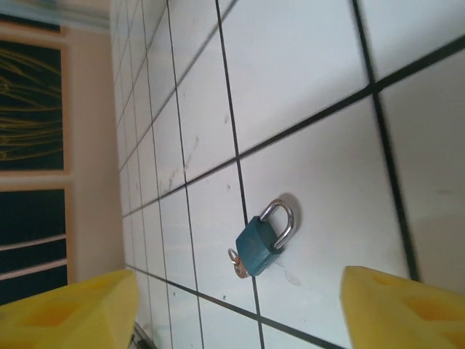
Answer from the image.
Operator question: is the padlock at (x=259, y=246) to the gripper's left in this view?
No
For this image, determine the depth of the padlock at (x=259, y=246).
Estimated at 15.5 cm.
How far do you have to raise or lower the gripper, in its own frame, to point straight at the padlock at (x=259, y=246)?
It's 3.0 cm down in the gripper's frame.
